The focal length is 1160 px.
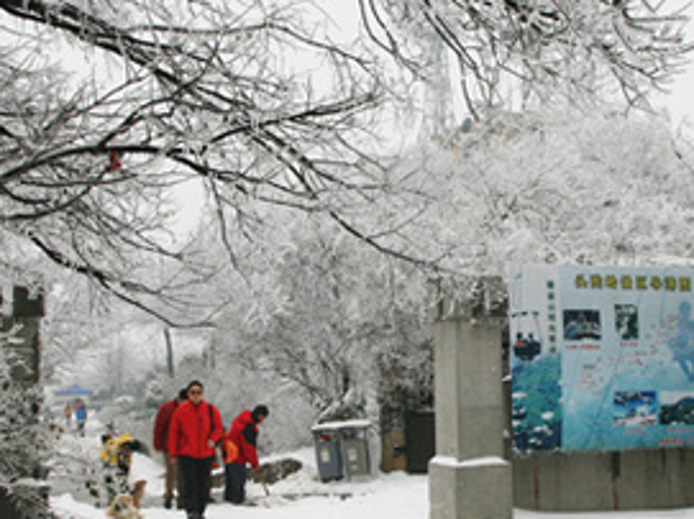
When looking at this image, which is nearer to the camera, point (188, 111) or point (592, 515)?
point (188, 111)

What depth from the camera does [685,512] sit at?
12.7 m

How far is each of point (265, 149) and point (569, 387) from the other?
8389mm

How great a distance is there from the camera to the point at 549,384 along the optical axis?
1252cm

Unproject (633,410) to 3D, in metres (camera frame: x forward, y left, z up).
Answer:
(12.86, -3.21, -1.69)

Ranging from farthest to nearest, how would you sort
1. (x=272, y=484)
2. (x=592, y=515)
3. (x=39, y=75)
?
(x=272, y=484)
(x=592, y=515)
(x=39, y=75)

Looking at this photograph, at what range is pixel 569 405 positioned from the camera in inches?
495

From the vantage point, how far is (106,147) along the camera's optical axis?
4.60 m

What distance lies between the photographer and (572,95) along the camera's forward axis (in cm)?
471

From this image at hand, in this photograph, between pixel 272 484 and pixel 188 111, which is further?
pixel 272 484

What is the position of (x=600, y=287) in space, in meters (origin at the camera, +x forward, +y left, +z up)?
(12.83, -2.83, -0.32)

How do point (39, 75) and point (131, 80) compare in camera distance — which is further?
point (39, 75)

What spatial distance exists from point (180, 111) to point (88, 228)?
1004 mm

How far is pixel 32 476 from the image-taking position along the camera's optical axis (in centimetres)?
940

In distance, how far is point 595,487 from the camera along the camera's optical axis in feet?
41.5

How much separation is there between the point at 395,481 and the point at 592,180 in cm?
952

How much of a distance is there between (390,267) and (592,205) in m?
6.49

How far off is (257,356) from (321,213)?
71.2 ft

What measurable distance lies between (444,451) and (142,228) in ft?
22.4

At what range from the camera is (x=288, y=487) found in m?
20.6

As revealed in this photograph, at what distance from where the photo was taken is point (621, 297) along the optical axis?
12910 millimetres

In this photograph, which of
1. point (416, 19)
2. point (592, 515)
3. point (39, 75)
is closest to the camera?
point (416, 19)

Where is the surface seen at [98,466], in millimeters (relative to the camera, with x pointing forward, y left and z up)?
(10608, 2254, -1887)
